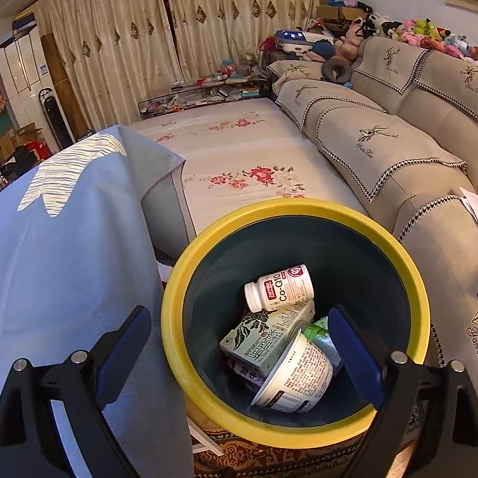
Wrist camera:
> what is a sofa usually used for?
it's normally used for sitting or lounging on.
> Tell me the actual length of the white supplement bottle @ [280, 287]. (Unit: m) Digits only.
0.083
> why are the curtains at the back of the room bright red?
they aren't red, the curtains are a beige or cream color with a dark pattern.
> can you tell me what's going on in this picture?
a gripper is positioned over a round bin holding a few containers and a box, in a cluttered living room with a covered couch, a floral-covered surface and a pile of stuffed toys.
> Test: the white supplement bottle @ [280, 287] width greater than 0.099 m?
no
